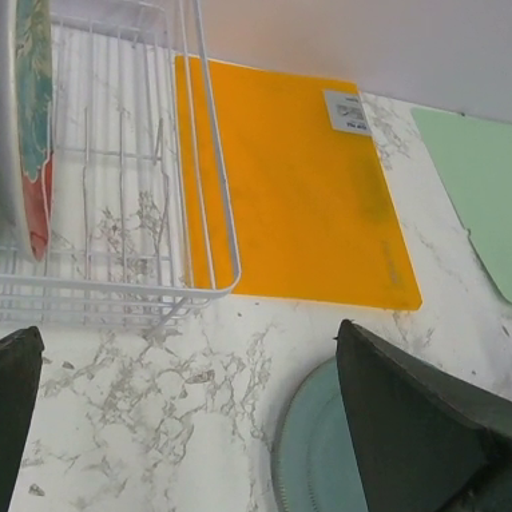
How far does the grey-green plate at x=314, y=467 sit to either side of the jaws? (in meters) right by 0.096 m
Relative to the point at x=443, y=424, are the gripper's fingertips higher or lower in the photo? higher
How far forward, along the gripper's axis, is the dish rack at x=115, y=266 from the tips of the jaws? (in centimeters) approx. 21.3 cm
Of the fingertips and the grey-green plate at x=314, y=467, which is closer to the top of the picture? the fingertips
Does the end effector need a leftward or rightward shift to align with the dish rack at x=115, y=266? left
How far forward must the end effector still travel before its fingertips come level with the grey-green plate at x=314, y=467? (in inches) approx. 2.4 in
